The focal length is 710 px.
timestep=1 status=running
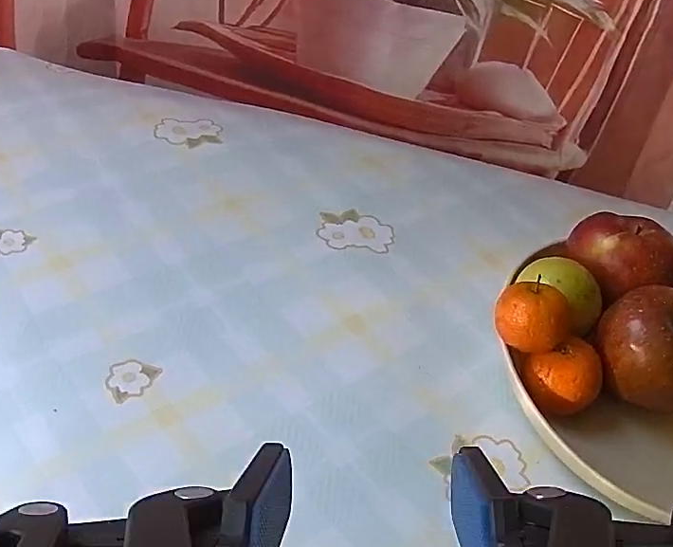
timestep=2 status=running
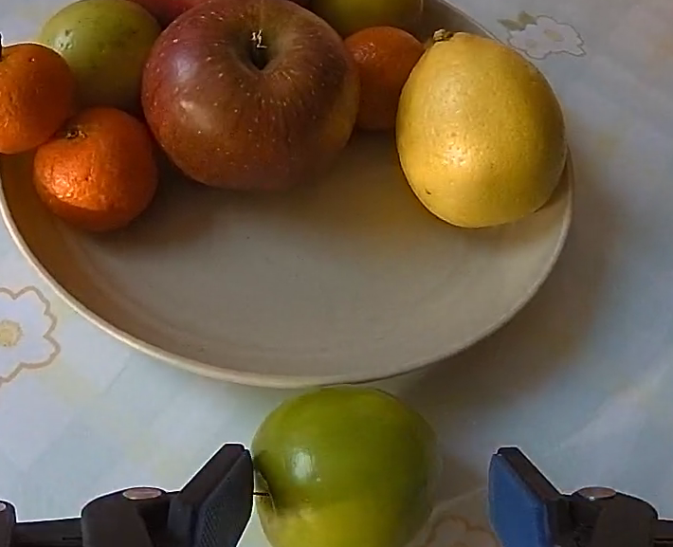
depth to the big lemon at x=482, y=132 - 0.206 metres.
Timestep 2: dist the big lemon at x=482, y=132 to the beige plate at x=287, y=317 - 0.081 metres.
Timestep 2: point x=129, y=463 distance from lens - 0.186 metres.
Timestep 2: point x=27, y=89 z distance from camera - 0.186 metres.
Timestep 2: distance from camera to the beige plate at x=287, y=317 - 0.214 metres.
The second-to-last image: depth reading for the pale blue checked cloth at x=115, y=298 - 0.342 metres.
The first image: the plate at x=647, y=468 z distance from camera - 0.318 metres.
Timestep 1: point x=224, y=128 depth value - 0.471 metres.
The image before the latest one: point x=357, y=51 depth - 0.572 metres.
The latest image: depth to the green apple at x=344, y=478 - 0.152 metres.
